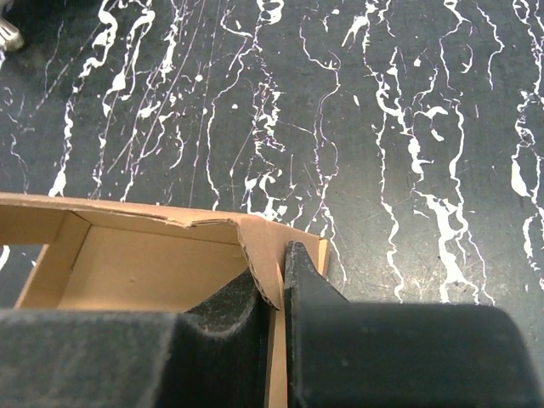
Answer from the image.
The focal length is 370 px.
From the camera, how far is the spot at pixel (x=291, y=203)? The depth is 28.0 centimetres.
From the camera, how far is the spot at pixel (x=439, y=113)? The depth is 27.5 centimetres.
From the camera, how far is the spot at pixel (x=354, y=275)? The depth is 25.2 centimetres.
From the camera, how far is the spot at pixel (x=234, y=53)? The depth is 33.8 centimetres.
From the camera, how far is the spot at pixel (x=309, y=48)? The depth is 32.2 centimetres.
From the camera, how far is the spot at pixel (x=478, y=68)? The depth is 27.9 centimetres.
